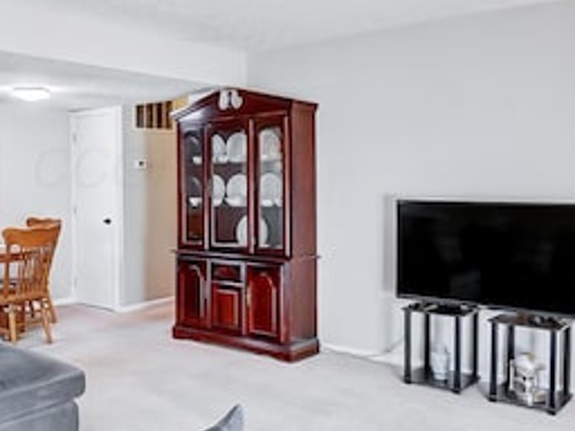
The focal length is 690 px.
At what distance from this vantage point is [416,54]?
4955 mm

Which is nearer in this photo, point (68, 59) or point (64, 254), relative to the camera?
point (68, 59)

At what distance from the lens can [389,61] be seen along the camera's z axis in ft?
16.6

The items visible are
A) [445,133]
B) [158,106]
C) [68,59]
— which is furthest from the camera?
[158,106]

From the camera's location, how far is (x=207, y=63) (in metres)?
5.39

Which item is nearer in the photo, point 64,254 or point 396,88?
point 396,88

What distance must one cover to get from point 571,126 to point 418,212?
3.37 ft

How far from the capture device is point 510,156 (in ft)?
15.3

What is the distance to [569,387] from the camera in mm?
4494

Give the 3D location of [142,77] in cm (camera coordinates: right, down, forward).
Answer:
(-107, -101, 489)

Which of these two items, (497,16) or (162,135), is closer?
(497,16)

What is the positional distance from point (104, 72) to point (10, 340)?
2.34 metres

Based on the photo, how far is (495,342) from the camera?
4.46 meters

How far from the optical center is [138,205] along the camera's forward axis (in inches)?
272

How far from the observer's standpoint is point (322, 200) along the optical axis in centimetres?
545

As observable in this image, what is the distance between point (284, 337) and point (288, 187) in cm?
109

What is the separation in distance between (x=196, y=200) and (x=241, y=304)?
916 mm

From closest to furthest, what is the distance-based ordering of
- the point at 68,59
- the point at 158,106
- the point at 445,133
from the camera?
the point at 68,59 → the point at 445,133 → the point at 158,106

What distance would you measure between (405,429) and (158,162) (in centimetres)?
420

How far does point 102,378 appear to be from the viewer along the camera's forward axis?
4.49 meters

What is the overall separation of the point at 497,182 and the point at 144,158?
362 centimetres

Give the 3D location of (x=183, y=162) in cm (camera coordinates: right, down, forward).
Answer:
(-88, -45, 566)

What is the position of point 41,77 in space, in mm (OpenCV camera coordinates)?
(-1774, -996, 4708)
